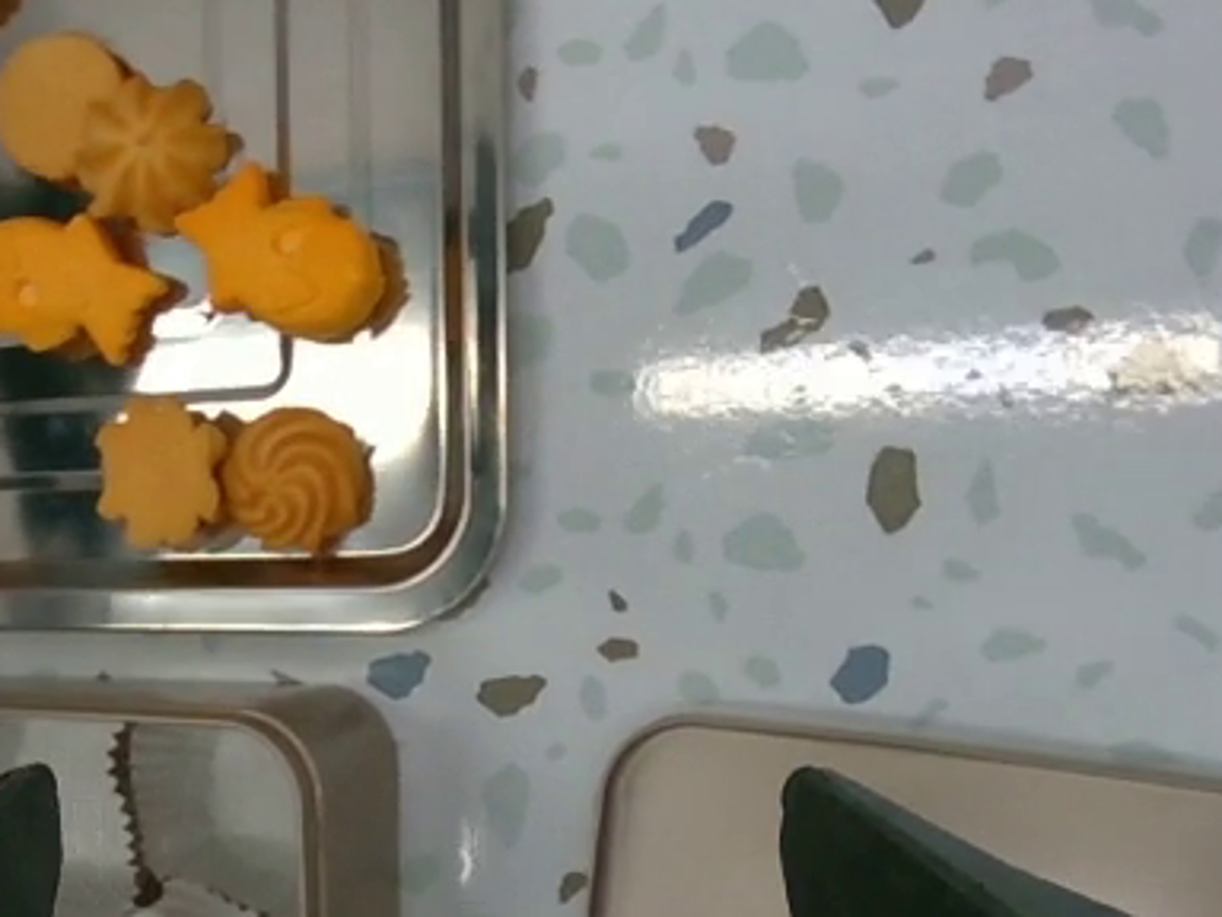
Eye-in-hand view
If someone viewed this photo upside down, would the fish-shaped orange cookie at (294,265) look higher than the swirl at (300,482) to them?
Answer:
no
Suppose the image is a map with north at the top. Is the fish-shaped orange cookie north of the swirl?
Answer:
yes
